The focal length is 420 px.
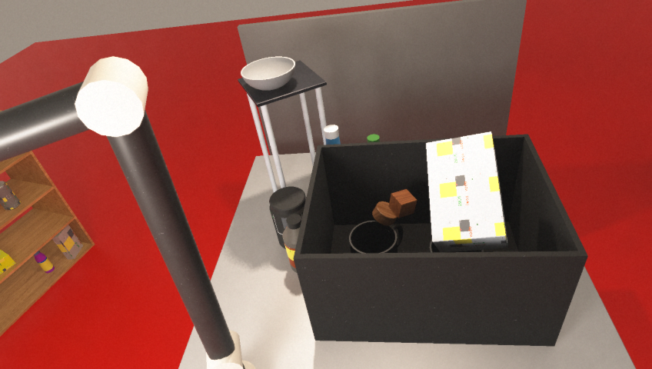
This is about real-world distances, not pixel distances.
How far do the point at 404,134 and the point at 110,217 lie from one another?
186.2 cm

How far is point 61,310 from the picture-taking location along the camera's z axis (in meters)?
1.939

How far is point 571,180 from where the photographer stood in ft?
7.110

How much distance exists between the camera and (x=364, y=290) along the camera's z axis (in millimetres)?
655

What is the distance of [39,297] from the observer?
6.605 feet

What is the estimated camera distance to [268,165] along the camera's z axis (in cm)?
105.3

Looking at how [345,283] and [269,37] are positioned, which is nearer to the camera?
[345,283]

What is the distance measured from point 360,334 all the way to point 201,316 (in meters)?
0.301

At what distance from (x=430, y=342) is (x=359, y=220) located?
1.051 feet

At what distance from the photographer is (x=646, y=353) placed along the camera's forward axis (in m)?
1.448

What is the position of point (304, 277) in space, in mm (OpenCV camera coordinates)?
(-34, 143, 651)

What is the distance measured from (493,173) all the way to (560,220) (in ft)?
0.385

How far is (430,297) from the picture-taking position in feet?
2.132

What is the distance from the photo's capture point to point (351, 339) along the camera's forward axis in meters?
0.746

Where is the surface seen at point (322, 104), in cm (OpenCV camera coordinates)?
(-0.7, -16.7, 89.0)

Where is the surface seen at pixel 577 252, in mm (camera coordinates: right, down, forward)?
(336, 91, 567)

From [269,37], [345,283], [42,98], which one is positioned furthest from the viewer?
[269,37]

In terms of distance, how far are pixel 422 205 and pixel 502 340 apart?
31.4cm

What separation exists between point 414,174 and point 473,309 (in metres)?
0.303

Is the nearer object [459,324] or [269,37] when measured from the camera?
[459,324]

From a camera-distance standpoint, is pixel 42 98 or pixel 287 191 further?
pixel 287 191

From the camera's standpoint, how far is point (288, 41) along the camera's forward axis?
1202 millimetres

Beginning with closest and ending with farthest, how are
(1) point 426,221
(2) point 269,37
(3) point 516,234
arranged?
(3) point 516,234
(1) point 426,221
(2) point 269,37
